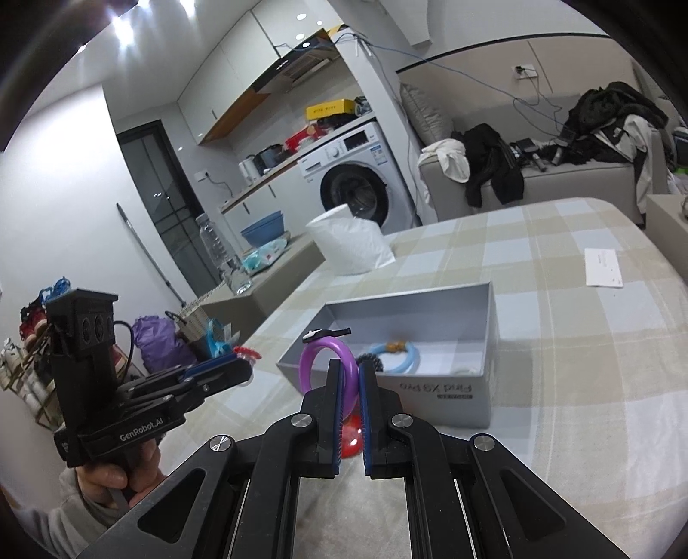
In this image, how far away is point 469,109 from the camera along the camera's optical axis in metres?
1.263

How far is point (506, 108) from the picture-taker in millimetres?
1100

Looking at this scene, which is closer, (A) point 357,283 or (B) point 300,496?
(B) point 300,496

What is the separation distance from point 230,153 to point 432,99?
2.127 m

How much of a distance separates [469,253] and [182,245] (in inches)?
92.62

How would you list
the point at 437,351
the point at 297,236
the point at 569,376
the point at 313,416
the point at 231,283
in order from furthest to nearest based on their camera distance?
the point at 297,236 > the point at 231,283 > the point at 437,351 > the point at 569,376 > the point at 313,416

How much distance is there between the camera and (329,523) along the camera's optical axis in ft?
0.459

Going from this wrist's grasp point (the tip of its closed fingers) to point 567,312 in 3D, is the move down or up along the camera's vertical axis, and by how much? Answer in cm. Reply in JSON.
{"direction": "up", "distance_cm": 2.3}

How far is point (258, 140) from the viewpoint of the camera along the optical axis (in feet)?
7.078

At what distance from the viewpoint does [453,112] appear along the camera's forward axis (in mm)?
1326

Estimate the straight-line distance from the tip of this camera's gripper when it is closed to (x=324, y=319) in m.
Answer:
0.171

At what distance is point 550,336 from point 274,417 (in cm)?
29.4

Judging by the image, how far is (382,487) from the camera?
0.507ft

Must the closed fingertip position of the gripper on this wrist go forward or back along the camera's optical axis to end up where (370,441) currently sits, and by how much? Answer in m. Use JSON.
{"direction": "back", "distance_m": 0.055}

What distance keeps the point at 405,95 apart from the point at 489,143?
527mm

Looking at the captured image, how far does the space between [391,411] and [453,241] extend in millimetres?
420

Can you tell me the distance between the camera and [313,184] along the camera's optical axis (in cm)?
158.4

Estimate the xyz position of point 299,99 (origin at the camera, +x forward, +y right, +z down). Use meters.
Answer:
(1.765, -0.444, -1.703)

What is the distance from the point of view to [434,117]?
1174 mm

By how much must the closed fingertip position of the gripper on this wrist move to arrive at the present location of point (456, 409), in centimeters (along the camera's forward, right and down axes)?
(2.7, 6.9, 3.7)

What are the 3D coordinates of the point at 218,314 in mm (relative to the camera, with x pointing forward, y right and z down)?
(704, -388, 44)

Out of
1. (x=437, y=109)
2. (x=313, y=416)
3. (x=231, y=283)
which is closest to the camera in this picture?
(x=313, y=416)

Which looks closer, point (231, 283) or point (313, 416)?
point (313, 416)

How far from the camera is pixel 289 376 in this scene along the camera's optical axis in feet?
0.780

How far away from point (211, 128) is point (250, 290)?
2.223 m

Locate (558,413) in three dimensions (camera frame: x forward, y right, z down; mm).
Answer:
(132, 147, 82)
